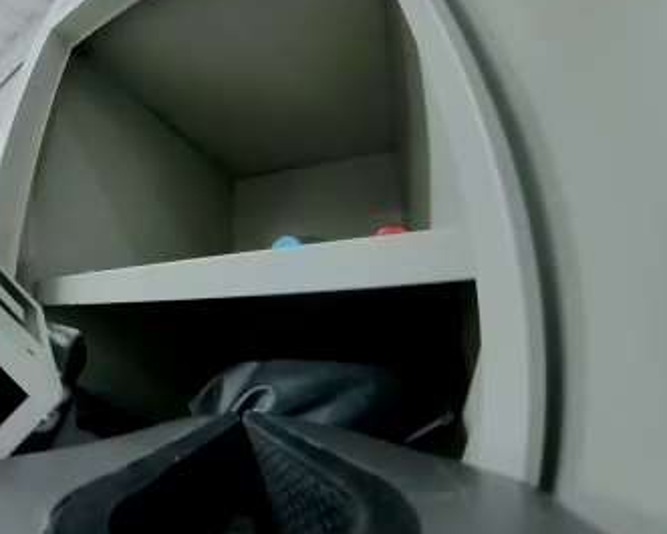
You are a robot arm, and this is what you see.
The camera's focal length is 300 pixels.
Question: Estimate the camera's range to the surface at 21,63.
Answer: 0.994 meters

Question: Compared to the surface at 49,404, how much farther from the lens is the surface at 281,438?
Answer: 0.036 meters

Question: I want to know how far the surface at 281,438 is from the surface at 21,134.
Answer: 0.250 meters

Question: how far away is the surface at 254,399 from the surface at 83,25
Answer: 0.307 meters

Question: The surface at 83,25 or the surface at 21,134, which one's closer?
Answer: the surface at 21,134

